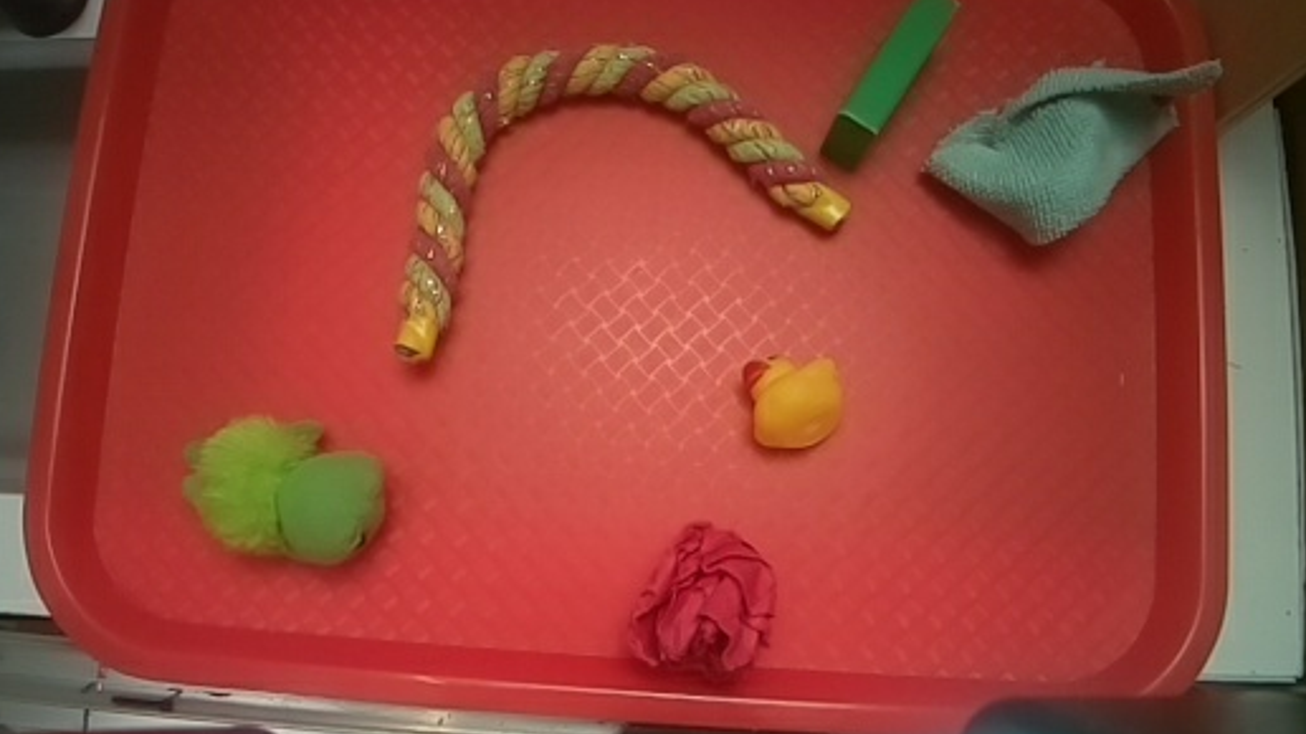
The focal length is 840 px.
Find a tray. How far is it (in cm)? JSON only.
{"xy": [1006, 527], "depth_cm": 28.4}
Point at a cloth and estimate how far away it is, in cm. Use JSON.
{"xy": [1038, 160], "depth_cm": 27.3}
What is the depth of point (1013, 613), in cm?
28.1
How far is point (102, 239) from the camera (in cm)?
29.1
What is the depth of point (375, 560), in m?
0.29
